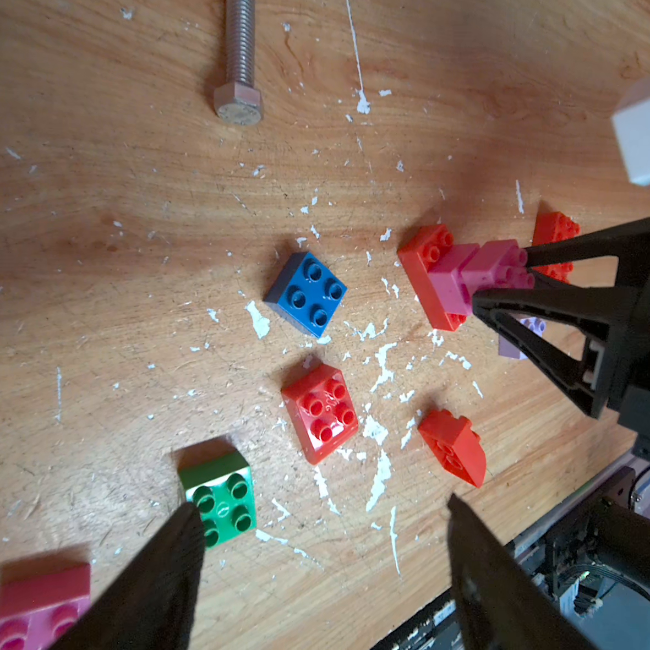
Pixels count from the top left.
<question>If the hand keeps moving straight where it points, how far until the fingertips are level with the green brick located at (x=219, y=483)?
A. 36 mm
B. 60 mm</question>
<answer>B</answer>
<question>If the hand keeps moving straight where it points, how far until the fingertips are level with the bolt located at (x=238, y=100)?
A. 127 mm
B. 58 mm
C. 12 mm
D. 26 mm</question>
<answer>A</answer>
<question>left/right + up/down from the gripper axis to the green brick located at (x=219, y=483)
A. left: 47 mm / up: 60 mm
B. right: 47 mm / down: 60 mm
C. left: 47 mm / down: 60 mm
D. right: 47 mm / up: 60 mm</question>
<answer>C</answer>
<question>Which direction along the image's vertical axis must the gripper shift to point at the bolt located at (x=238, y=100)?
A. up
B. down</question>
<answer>A</answer>
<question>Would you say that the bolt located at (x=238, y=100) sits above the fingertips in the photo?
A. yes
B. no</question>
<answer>A</answer>
